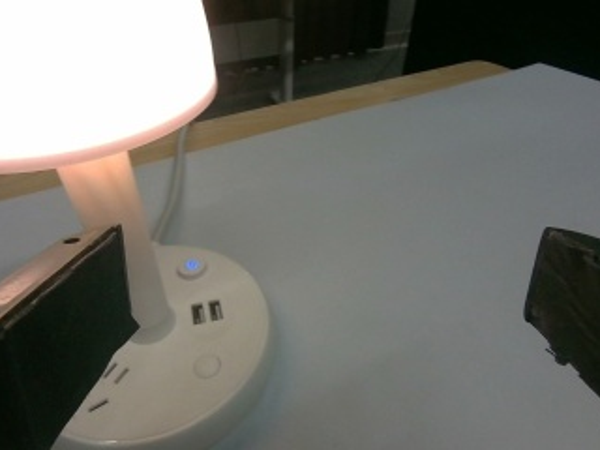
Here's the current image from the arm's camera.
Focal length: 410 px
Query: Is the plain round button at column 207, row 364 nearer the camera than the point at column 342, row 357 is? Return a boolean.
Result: true
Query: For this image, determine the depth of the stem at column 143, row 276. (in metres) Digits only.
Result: 0.165
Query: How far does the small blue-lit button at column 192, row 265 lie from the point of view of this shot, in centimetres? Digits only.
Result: 22.3
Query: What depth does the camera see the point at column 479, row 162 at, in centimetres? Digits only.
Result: 38.0
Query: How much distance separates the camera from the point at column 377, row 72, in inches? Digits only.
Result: 84.4
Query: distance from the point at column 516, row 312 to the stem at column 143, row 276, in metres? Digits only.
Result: 0.212
